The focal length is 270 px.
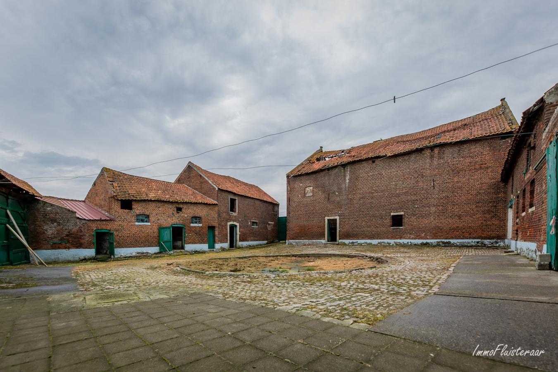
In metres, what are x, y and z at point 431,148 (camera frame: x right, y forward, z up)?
(10.71, 18.73, 2.63)

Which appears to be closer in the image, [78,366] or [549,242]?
[78,366]

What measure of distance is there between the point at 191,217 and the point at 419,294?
20.8m

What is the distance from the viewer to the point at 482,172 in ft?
54.7

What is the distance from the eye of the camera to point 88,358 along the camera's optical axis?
96.0 inches

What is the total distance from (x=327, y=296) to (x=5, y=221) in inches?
613

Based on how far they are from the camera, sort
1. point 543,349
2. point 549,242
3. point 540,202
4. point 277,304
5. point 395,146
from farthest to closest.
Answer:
point 395,146
point 540,202
point 549,242
point 277,304
point 543,349

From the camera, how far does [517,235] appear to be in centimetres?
1155

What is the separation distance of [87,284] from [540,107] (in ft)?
44.8

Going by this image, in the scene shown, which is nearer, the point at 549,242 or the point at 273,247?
the point at 549,242

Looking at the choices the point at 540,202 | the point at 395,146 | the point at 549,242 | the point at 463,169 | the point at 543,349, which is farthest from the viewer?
the point at 395,146

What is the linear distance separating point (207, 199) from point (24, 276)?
1603 cm

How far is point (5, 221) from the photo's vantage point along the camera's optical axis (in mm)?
12445

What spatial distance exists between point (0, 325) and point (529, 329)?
6.14m

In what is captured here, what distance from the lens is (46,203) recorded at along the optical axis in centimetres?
1568

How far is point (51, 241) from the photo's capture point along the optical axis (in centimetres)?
1560

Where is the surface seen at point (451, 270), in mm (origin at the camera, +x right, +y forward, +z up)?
(4586, 7078, -2235)

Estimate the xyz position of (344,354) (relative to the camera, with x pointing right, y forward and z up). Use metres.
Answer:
(0.58, 2.34, -1.48)

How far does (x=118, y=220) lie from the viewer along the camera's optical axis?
18.8 metres

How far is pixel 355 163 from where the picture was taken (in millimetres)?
22641

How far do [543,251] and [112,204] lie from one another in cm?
2233

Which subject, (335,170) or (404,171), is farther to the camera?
(335,170)

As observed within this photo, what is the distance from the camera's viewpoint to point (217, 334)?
9.71 feet
